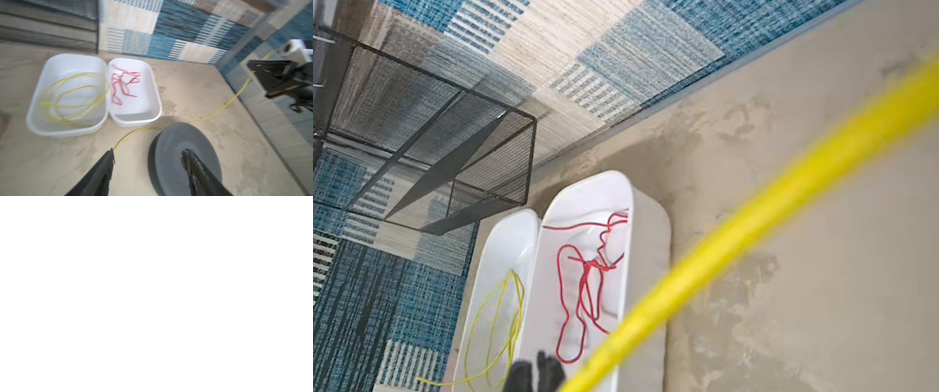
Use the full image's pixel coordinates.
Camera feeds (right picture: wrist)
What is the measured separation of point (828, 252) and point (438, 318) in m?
0.747

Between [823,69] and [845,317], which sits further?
[823,69]

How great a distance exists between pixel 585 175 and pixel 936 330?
404mm

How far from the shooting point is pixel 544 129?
654 mm

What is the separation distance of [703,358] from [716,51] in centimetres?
28.7

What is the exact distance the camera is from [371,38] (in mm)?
493

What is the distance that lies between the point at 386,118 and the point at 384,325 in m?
0.371

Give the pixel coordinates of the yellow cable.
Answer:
[788, 176]

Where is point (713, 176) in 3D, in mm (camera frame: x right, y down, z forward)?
(77, -19, 428)

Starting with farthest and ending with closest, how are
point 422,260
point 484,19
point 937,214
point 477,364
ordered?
point 422,260 → point 477,364 → point 484,19 → point 937,214

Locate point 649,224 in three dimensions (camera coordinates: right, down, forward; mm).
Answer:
(17, 23, 411)

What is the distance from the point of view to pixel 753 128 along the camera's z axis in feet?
1.349

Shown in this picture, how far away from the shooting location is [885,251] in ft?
1.016

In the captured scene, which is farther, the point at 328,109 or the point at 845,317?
the point at 328,109

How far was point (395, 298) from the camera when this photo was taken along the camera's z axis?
785 millimetres

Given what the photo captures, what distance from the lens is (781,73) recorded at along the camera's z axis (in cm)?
40.5

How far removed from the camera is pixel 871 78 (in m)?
0.347

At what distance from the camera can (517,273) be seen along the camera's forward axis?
2.098ft
